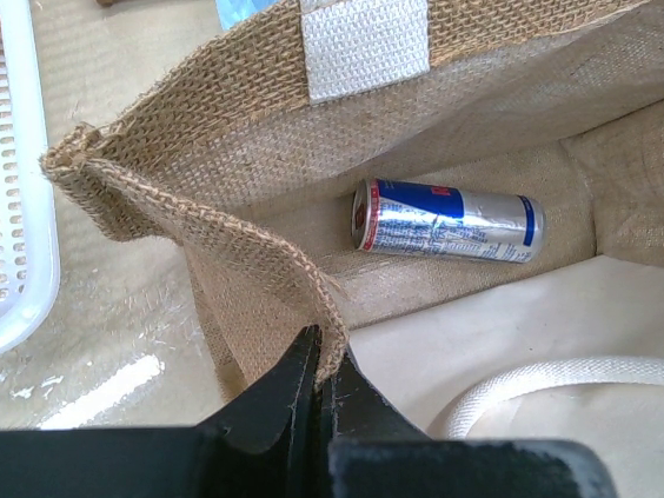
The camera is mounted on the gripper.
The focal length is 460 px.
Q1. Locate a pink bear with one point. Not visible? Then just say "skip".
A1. skip

Q2. Which one is deeper in the image, point 316,148 or the soda can? Not visible? Then just say "skip".
A2. the soda can

